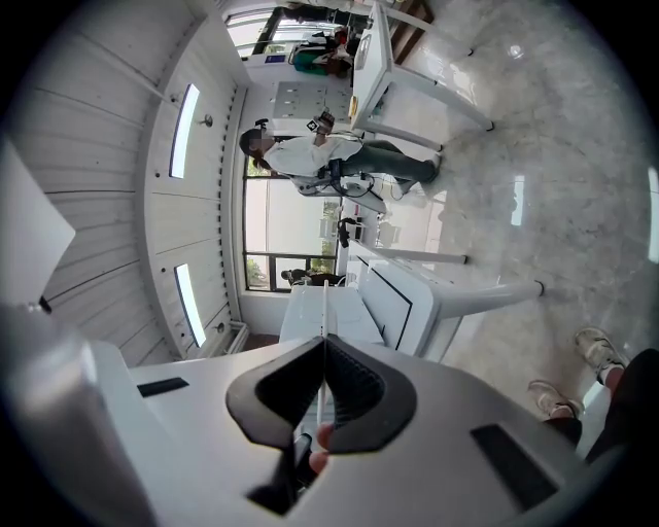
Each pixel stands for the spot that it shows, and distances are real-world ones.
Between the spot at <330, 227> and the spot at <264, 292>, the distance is 2.3 metres.
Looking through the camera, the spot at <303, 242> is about 3.5 metres away.
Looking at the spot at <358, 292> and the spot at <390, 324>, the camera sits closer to the spot at <390, 324>.
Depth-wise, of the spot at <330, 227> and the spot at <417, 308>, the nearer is the spot at <417, 308>.
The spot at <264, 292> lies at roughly 3.7 metres from the camera.
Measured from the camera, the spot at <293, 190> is 3.2 metres away.
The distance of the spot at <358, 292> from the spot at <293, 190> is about 3.2 metres.
